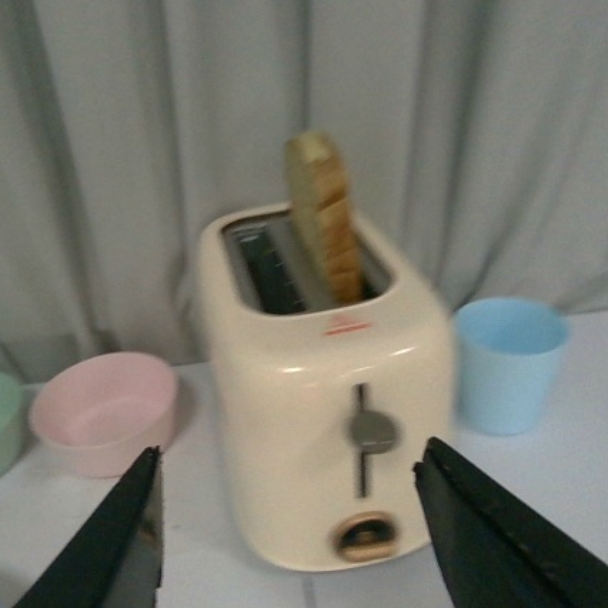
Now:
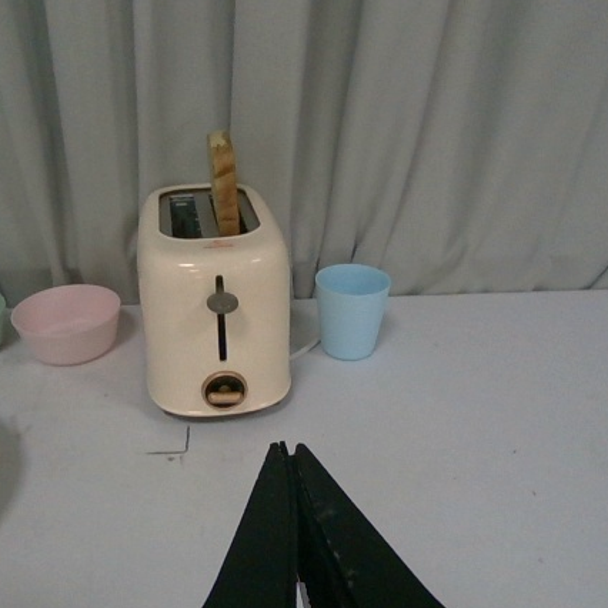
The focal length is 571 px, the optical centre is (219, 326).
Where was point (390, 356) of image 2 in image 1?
[563, 421]
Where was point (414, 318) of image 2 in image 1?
[574, 355]
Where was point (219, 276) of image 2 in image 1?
[360, 385]
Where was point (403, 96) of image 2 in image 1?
[569, 46]
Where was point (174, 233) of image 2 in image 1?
[264, 304]
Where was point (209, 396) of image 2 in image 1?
[342, 546]
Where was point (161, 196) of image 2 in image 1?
[223, 231]
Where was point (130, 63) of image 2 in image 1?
[161, 43]
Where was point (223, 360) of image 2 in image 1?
[365, 498]
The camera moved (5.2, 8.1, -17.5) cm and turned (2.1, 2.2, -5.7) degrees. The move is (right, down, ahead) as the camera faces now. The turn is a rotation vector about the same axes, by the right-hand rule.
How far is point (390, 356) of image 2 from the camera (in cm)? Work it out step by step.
Match in image 1: (563, 421)
Lens distortion: small
Corrected for the turn = (563, 421) rotated by (-2.1, -2.2, 5.7) degrees = (524, 473)
Disparity in x = 524 − 390 = 134 px
Pixels from centre = 524 − 219 = 305 px
Depth = (focal length × move right − pixels from centre × move ahead) ÷ disparity = (571 × 5.2 − 305 × (-17.5)) ÷ 134 = (2969.2 − (-5337.5)) ÷ 134 = 8306.7 ÷ 134 = 62.0 cm
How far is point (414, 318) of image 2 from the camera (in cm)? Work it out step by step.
Match in image 1: (574, 355)
Lens distortion: small
Corrected for the turn = (574, 355) rotated by (-2.1, -2.2, 5.7) degrees = (540, 409)
Disparity in x = 540 − 414 = 126 px
Pixels from centre = 540 − 219 = 321 px
Depth = (focal length × move right − pixels from centre × move ahead) ÷ disparity = (571 × 5.2 − 321 × (-17.5)) ÷ 126 = (2969.2 − (-5617.5)) ÷ 126 = 8586.7 ÷ 126 = 68.1 cm
